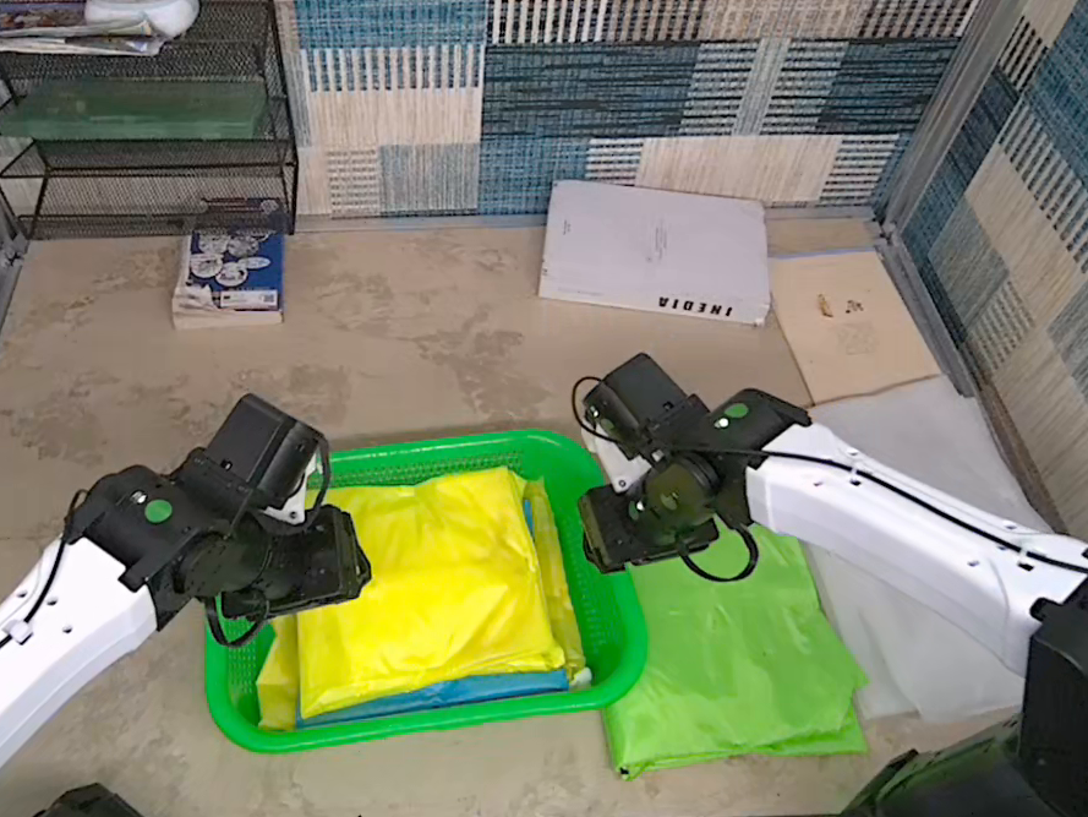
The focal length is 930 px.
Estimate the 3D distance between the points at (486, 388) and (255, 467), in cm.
51.8
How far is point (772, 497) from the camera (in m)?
0.58
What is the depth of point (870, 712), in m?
0.83
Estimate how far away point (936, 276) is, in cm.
118.6
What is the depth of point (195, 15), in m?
0.93
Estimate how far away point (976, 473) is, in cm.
96.1
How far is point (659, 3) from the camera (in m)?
1.04
